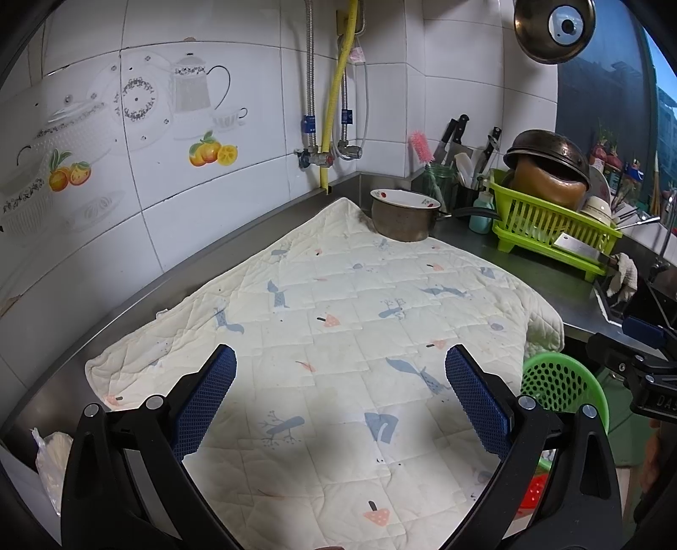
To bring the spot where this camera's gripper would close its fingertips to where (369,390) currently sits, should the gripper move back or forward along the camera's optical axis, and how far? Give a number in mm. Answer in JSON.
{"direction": "forward", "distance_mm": 182}

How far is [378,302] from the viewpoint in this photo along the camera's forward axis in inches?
17.79

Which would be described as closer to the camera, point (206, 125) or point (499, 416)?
point (499, 416)

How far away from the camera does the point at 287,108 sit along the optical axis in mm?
460

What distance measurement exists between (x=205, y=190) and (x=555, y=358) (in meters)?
0.746

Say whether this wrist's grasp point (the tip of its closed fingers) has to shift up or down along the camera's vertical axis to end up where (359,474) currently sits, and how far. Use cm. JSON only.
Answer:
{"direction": "down", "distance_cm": 18.2}

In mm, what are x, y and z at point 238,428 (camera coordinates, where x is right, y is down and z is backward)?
(-126, 189, -259)

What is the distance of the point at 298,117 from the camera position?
0.497 m

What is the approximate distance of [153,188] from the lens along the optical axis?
0.945ft

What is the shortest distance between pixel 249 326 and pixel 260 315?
0.030 m

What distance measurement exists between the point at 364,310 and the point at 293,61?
1.749ft

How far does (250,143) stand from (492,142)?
74.4cm

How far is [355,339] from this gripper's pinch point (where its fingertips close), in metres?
0.264

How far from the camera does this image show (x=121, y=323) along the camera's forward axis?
266 millimetres

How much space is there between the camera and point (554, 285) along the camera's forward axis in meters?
0.484

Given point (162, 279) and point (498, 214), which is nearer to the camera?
point (162, 279)

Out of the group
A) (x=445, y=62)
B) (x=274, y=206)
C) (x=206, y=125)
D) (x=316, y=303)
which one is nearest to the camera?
(x=206, y=125)

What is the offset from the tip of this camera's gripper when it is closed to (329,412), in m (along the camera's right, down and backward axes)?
(-0.014, 0.135, -0.156)

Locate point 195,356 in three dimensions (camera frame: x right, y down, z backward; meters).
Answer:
(-0.226, 0.128, -0.345)

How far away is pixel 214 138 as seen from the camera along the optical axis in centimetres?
34.9

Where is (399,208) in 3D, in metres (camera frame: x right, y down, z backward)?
(0.136, -0.151, -0.585)

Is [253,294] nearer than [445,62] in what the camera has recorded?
Yes

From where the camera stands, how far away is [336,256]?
58.0 centimetres

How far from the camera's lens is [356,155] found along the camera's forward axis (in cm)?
62.0

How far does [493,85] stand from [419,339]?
0.849 metres

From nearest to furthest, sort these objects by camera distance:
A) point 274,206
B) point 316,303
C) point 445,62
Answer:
point 316,303 < point 274,206 < point 445,62

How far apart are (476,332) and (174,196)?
525 mm
